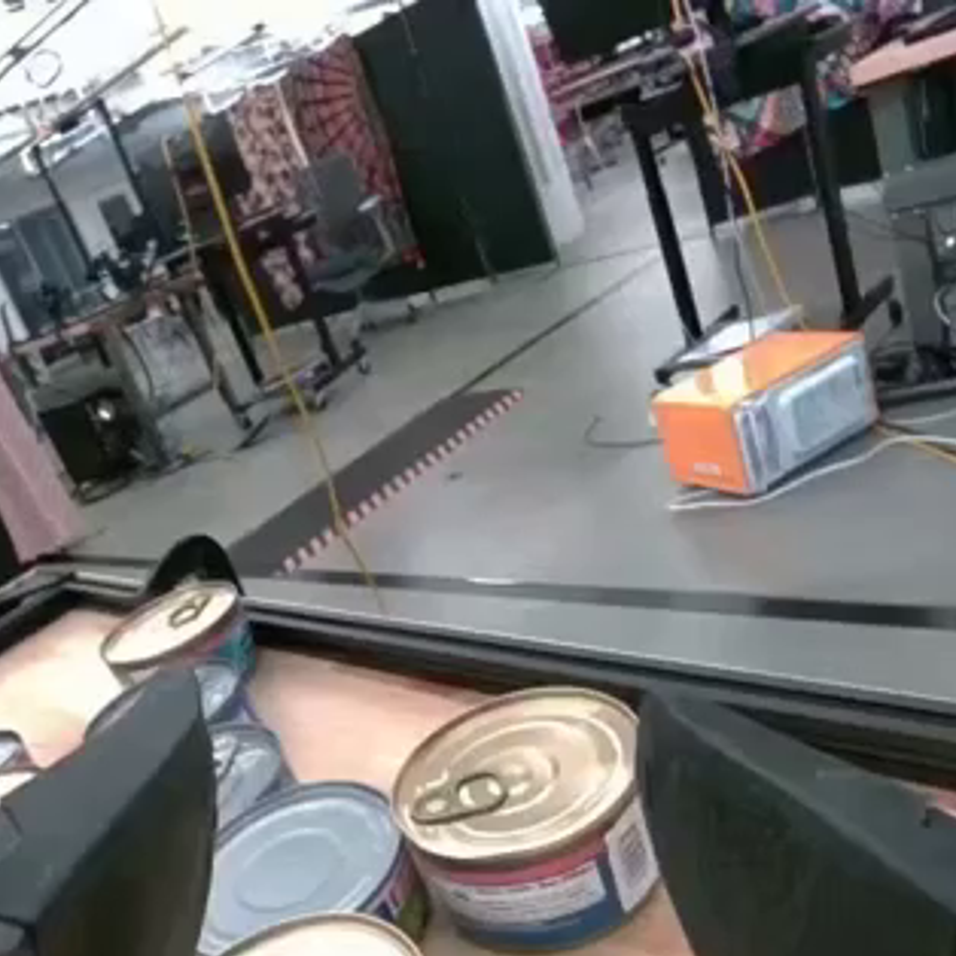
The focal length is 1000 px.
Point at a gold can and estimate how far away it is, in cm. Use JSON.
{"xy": [522, 817], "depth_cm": 30.7}
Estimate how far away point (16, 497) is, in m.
3.96
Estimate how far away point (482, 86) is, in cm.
554.9
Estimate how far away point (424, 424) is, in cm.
416.1
